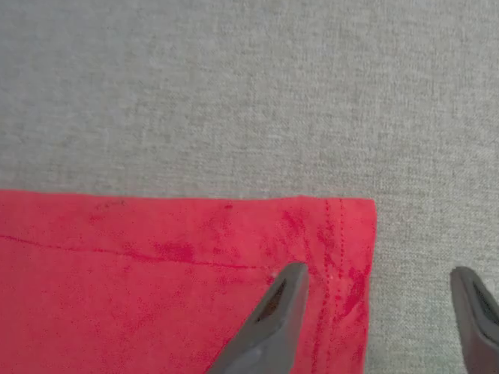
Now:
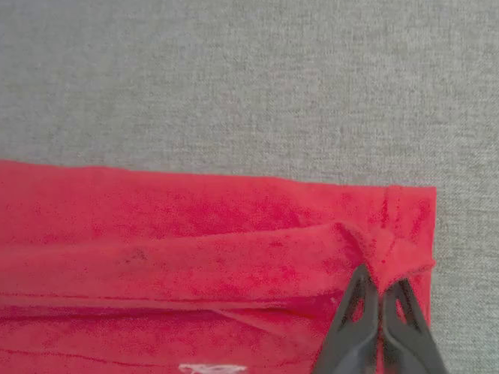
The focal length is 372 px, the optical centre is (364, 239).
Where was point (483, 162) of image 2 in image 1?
out of view
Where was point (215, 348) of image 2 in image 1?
out of view
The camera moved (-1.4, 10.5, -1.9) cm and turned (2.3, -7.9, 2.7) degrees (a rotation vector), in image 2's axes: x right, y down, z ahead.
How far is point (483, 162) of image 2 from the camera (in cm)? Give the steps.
Same point in image 1: out of view, so can't triangulate
Depth ≈ 14.2 cm
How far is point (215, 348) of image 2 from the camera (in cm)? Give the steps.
Same point in image 1: out of view, so can't triangulate
Depth ≈ 13.2 cm
